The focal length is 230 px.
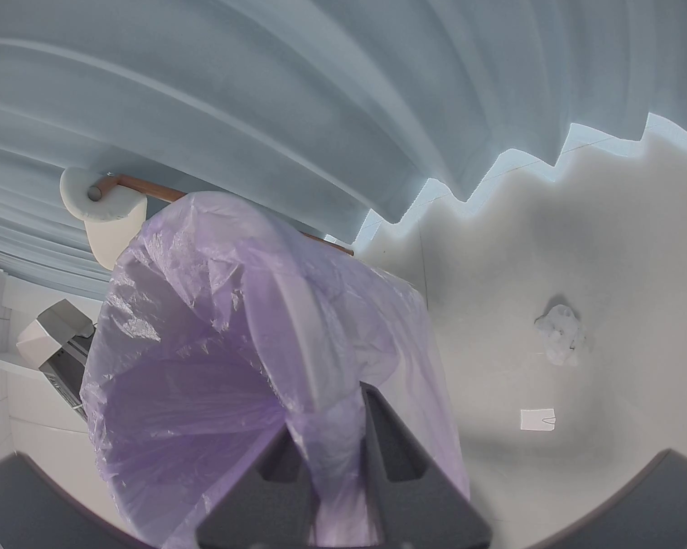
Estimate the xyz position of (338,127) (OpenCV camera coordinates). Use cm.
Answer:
(-1.0, -28.7, 41.3)

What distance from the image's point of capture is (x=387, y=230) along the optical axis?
0.697 meters

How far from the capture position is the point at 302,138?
1.328ft

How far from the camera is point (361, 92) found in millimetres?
331

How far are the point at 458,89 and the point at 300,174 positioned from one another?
398 mm

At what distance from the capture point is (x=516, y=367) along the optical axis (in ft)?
1.291

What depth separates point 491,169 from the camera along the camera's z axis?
0.504 metres

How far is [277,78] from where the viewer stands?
30.5 centimetres

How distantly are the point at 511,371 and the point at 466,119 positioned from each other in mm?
517

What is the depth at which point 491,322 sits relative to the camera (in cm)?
45.1

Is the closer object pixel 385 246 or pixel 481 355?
pixel 481 355

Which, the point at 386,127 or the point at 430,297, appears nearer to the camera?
the point at 386,127

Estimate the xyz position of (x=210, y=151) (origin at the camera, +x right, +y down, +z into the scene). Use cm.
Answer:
(-28.2, -26.0, 42.4)

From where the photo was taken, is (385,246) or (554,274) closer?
(554,274)

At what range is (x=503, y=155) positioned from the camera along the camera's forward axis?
48.3 centimetres

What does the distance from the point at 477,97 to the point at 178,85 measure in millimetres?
519

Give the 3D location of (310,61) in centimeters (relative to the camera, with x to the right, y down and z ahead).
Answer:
(-5.3, -33.9, 29.3)

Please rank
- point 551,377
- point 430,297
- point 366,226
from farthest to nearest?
point 366,226
point 430,297
point 551,377

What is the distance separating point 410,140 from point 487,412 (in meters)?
0.587

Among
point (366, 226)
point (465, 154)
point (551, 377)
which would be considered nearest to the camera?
point (551, 377)

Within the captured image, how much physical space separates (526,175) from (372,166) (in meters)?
0.371

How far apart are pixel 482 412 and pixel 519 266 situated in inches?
12.88

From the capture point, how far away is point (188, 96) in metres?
0.271
